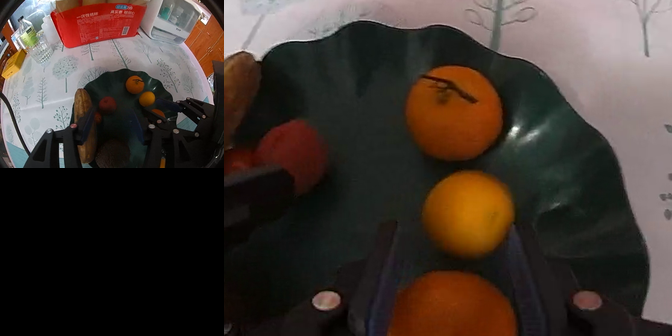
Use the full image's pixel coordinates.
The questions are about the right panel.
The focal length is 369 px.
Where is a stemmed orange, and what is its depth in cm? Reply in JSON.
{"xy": [454, 112], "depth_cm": 14.3}
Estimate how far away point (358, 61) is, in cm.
18.0
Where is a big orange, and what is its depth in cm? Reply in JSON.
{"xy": [452, 331], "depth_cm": 10.6}
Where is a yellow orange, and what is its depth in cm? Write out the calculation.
Position in the image: (468, 213)
Opposite edges: (449, 252), (487, 174)
Size in pixels = sqrt((487 - 449)^2 + (252 - 174)^2) = 87 px
True size: about 3.2 cm
Distance = focal length * true size / size in pixels = 369 * 3.2 / 87 = 13.6 cm
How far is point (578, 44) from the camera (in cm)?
19.6
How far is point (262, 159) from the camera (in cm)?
14.4
